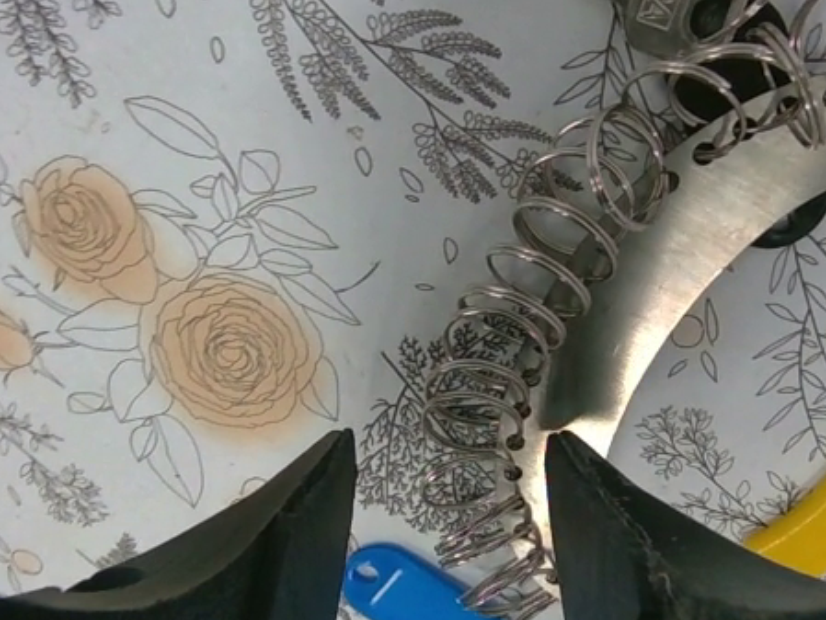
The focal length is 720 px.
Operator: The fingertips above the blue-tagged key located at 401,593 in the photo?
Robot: Yes.
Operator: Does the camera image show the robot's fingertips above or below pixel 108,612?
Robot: In the camera image, the robot's fingertips are above pixel 108,612.
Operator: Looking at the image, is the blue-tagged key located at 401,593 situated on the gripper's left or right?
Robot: Going by the photo, left.
